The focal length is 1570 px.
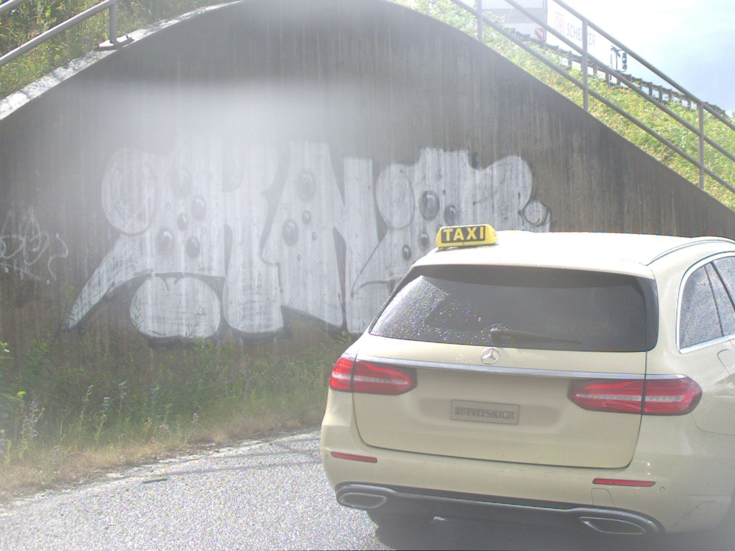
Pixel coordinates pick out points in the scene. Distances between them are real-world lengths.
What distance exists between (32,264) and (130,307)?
3.80ft

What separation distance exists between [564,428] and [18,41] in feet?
28.9

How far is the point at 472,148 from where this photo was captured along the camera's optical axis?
55.1 ft

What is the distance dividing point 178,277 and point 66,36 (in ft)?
7.30

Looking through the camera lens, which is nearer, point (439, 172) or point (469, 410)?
point (469, 410)

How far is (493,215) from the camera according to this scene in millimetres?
16944

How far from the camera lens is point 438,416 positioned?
6546 mm

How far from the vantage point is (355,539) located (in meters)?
6.53

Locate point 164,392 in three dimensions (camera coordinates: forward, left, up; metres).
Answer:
(13.11, 1.69, -0.96)

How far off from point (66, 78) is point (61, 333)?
2.09m

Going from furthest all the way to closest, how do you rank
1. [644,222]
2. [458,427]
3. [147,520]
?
[644,222], [147,520], [458,427]

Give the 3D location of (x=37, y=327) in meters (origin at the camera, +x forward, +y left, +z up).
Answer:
(12.00, 2.50, -0.39)

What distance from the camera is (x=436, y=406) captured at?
6.50 metres

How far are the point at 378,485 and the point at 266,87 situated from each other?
836cm

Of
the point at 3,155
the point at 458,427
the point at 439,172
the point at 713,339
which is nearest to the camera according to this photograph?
the point at 713,339

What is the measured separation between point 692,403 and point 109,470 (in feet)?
14.1

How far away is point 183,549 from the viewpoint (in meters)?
7.50

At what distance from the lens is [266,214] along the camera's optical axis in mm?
14439

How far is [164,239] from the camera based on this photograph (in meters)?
13.3

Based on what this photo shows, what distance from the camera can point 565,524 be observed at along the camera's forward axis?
620 cm

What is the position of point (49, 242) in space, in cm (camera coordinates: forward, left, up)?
(1211, 244, 25)

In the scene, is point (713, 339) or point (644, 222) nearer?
point (713, 339)

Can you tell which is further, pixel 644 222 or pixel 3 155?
pixel 644 222
